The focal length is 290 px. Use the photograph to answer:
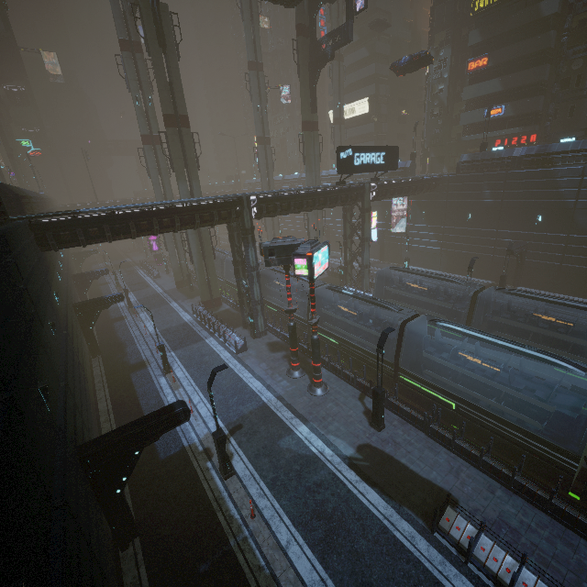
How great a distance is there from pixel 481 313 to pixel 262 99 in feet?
130

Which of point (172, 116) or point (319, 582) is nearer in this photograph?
point (319, 582)

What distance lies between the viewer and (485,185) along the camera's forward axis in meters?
32.2

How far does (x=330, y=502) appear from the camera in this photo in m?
12.3

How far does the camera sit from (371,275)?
131 ft

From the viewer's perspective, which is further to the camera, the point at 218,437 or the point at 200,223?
the point at 200,223

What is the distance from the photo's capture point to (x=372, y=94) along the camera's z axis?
5297 cm

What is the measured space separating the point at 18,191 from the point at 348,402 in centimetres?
2749

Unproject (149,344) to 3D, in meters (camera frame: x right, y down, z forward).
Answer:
(-13.07, 4.61, 26.56)

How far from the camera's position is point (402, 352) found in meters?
16.9

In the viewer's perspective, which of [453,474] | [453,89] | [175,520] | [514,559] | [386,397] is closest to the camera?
[514,559]

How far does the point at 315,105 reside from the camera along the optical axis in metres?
33.6

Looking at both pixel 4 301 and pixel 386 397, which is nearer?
pixel 4 301

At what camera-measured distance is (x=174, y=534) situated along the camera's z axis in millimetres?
11672

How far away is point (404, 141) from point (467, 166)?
30982 millimetres

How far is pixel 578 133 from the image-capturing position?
3416 centimetres

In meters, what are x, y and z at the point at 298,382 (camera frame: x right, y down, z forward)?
(0.34, 6.01, 19.92)

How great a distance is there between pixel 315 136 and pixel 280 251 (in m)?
24.8

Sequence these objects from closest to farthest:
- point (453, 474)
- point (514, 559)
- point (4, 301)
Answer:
point (4, 301)
point (514, 559)
point (453, 474)

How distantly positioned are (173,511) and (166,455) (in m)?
3.20

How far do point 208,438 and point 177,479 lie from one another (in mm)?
2421

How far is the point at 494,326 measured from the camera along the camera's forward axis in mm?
21188

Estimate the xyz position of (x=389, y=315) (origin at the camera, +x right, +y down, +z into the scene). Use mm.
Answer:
(8322, 1872, 25484)
